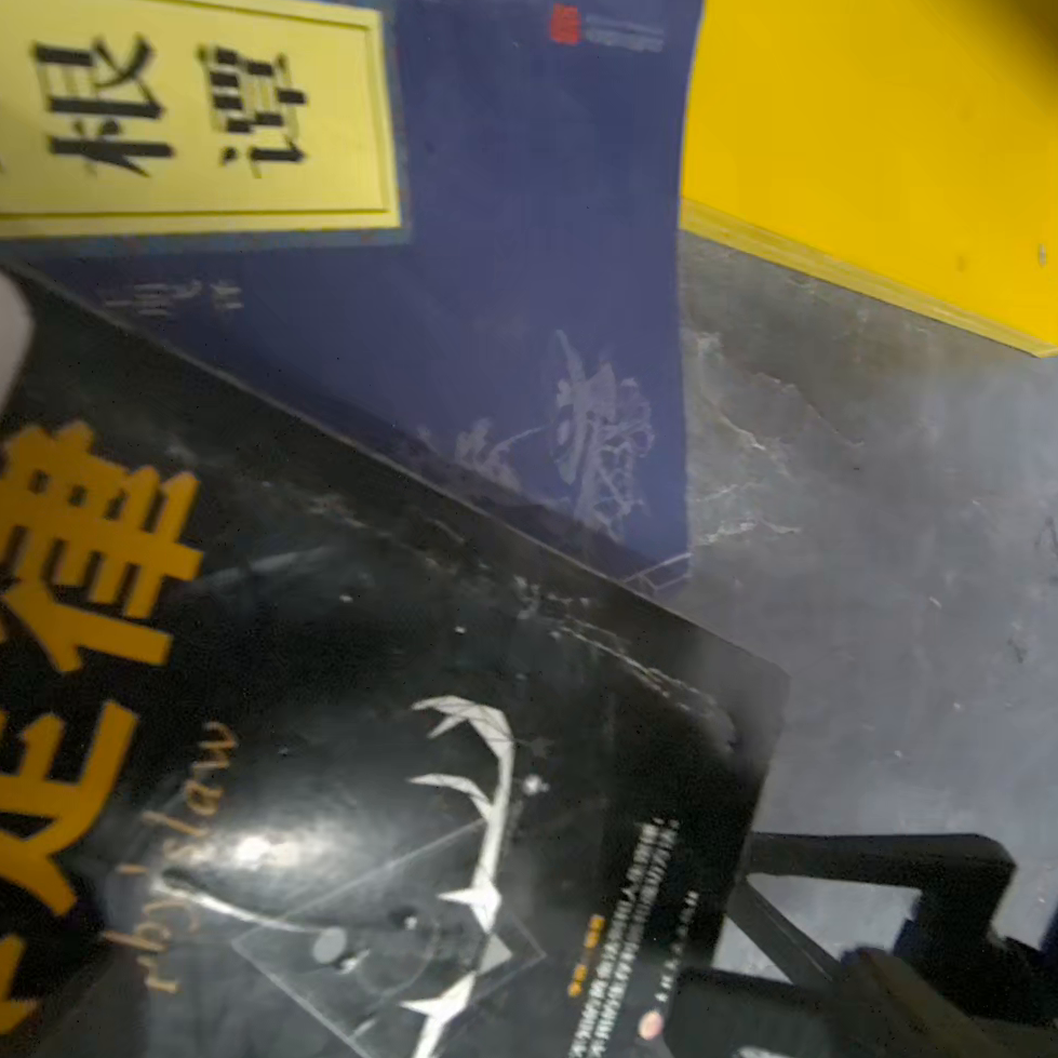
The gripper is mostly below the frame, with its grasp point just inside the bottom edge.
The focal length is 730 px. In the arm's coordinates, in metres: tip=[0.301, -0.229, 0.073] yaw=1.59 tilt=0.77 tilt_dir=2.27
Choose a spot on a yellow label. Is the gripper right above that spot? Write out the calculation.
Yellow label: pixel (31, 95)
Where the gripper would land: (323, 896)
Error right in the picture ≈ -0.044 m
Error up in the picture ≈ 0.107 m
Picture right, in the arm's axes = (cos(yaw), sin(yaw)) = (cos(1.59), sin(1.59)) = (-0.019, 1.000)
Picture up, in the arm's axes = (-sin(yaw), cos(yaw)) = (-1.000, -0.019)
Move = error right × picture right + error up × picture up = -0.044 × (-0.019, 1.000) + 0.107 × (-1.000, -0.019) = (-0.106, -0.046) m
New position = tip + move = (0.301, -0.229) + (-0.106, -0.046) = (0.195, -0.275) m
Distance to move = √((-0.106)² + (-0.046)²) = 0.116 m
Lined up (within 0.02 m)? 0.116 ≥ 0.02, so no
